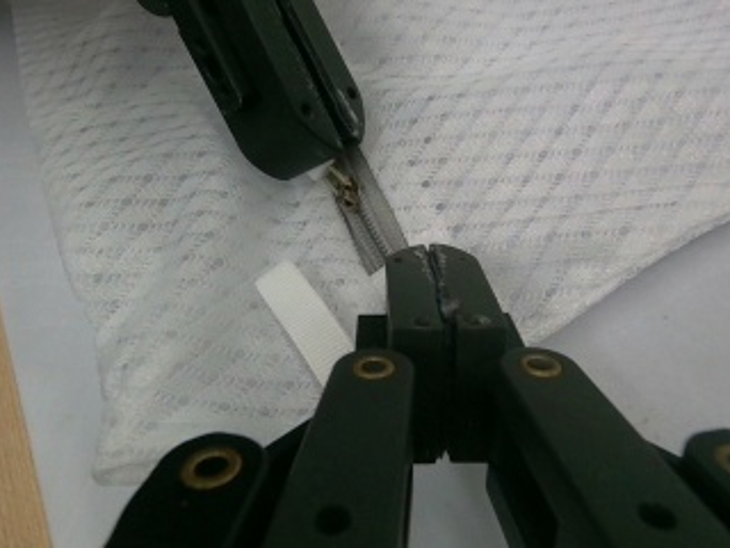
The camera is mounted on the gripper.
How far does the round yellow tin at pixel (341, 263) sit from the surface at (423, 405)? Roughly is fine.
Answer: Round yellow tin not found
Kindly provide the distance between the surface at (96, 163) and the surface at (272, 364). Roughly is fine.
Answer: 0.10 m
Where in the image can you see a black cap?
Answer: Not found
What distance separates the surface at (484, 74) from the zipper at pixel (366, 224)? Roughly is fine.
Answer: 0.06 m
